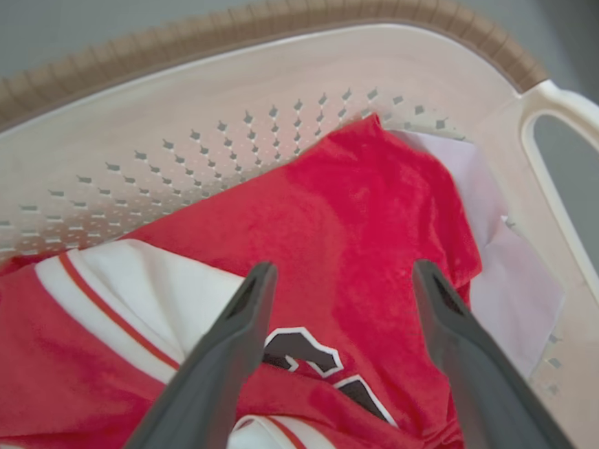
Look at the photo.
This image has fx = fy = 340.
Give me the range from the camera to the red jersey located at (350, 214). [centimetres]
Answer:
19.2
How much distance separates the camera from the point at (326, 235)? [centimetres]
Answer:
19.1
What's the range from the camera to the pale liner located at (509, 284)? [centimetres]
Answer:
16.1
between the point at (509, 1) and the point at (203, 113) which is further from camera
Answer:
point at (509, 1)
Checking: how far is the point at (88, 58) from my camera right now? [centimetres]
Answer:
12.0
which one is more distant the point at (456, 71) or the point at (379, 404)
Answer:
point at (379, 404)
